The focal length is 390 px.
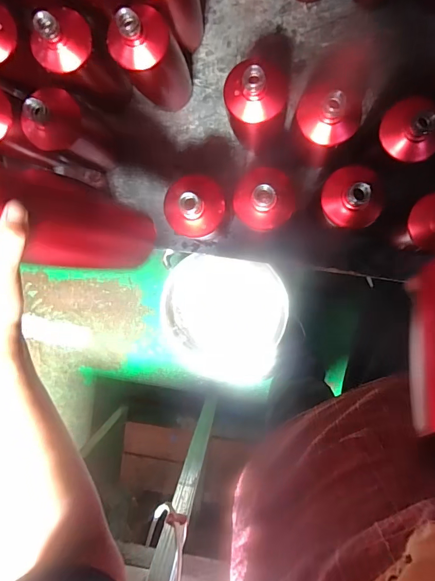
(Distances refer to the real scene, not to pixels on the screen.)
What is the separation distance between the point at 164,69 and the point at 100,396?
1069 mm

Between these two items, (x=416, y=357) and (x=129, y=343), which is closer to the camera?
(x=416, y=357)

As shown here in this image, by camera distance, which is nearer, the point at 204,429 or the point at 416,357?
the point at 416,357

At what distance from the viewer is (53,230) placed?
1.339 ft

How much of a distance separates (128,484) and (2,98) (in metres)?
1.146

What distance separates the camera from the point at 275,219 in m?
0.488

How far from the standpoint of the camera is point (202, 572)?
670 millimetres

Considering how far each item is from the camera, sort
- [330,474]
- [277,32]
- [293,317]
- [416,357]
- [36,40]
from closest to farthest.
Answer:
[416,357] → [330,474] → [36,40] → [277,32] → [293,317]

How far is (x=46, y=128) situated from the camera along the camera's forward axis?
1.657ft

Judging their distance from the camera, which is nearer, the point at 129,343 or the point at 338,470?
the point at 338,470

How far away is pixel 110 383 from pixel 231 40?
1.048 m

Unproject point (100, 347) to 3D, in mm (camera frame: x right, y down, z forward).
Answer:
(-378, 184, 1296)

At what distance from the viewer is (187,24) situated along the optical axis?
561mm

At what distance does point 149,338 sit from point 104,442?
38.1 centimetres

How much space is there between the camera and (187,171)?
26.11 inches

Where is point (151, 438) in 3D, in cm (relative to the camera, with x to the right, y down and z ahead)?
(-20.0, 45.3, 122.8)

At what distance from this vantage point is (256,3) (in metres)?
0.611

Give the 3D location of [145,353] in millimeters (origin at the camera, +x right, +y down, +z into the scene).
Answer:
(-228, 199, 1268)

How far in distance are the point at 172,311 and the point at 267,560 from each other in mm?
782

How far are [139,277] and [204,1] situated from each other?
77.7 cm

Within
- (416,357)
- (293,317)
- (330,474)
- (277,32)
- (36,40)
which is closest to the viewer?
(416,357)

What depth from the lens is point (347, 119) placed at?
469 millimetres

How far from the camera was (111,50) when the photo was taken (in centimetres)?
49.2
